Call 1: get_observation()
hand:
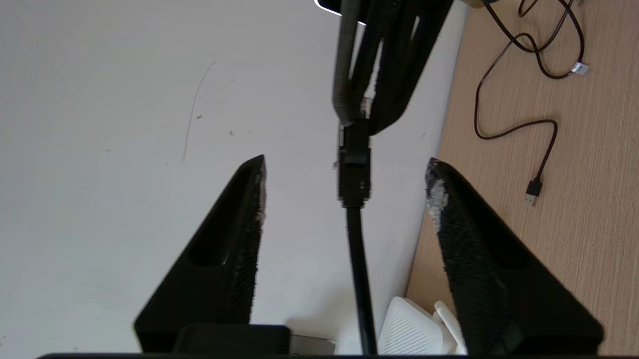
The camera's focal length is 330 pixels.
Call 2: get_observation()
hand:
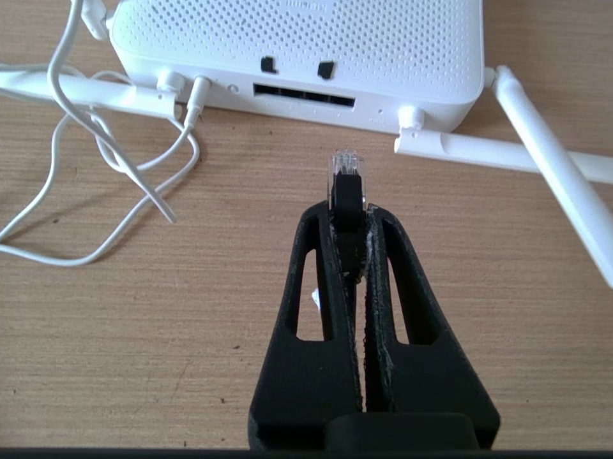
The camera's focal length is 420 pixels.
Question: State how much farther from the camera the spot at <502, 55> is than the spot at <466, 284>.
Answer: My estimate is 0.057 metres.

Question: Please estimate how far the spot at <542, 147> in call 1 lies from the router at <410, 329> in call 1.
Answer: 0.290 metres

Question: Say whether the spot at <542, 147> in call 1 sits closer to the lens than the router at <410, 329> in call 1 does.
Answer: yes

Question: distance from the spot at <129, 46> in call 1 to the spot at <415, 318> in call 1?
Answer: Best guess: 0.532 metres.

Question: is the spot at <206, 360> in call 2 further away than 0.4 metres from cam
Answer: no

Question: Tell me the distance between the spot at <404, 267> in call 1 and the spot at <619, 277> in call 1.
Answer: Somewhere around 0.292 metres.

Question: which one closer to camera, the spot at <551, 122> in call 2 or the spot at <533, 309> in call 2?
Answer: the spot at <533, 309> in call 2

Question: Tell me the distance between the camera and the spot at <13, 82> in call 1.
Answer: About 0.397 metres from the camera.

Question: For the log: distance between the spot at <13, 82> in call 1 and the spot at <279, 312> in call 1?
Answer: They're about 0.445 metres apart.

